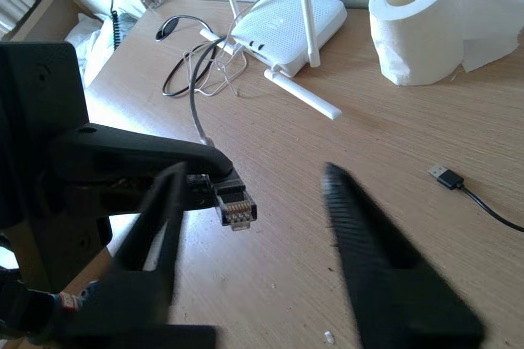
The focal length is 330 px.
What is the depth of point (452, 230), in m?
0.287
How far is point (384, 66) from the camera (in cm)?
38.2
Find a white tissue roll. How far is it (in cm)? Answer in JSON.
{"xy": [417, 29], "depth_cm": 32.1}
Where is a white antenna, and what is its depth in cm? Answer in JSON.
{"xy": [309, 39], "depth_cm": 44.0}
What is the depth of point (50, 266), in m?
0.167
